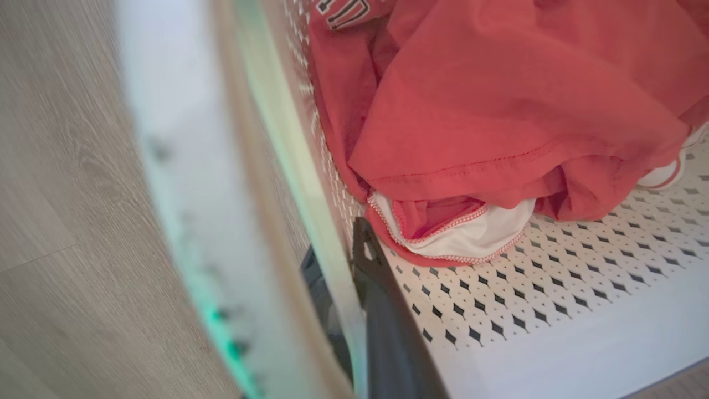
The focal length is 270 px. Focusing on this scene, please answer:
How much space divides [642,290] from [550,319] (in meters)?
0.06

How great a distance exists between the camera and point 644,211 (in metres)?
0.17

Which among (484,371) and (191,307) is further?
(191,307)

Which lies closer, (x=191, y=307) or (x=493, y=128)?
(x=493, y=128)

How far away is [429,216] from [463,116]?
0.06 meters

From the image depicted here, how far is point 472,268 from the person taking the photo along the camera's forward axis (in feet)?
0.54

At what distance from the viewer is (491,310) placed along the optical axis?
143mm

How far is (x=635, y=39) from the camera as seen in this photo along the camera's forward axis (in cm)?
11.4

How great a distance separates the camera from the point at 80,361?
37.3 centimetres

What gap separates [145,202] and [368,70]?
0.33 m

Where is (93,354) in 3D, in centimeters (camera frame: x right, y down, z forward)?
(-37.6, 23.9, 37.3)

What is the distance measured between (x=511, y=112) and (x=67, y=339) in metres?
0.58

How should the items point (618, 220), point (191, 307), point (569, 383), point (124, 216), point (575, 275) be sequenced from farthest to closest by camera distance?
1. point (191, 307)
2. point (124, 216)
3. point (618, 220)
4. point (575, 275)
5. point (569, 383)

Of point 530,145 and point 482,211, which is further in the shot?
point 482,211

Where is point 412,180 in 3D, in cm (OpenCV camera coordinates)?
(3.2, -0.5, 14.2)

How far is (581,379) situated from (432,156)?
0.384ft

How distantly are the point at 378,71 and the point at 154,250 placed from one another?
1.184 feet

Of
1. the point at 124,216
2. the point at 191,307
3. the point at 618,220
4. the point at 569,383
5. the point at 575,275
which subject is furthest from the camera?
the point at 191,307

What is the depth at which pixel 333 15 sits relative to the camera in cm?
12.0

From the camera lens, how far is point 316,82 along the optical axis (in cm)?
13.5

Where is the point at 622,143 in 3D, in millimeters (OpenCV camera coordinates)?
(131, -23, 126)

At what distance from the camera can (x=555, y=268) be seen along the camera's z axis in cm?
15.7

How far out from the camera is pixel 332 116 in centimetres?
14.0
